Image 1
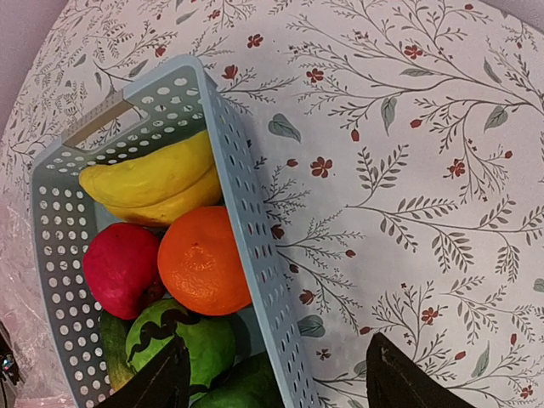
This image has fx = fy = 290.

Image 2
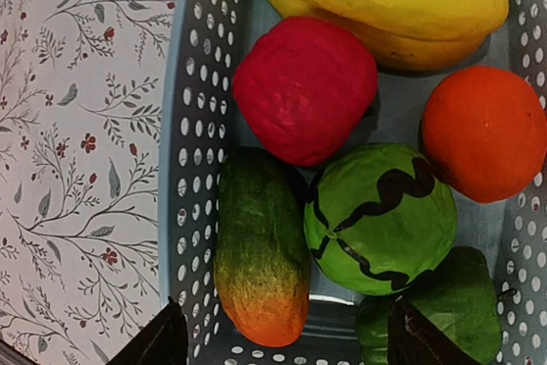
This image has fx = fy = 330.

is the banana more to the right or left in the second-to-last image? left
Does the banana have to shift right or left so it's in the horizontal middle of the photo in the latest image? left
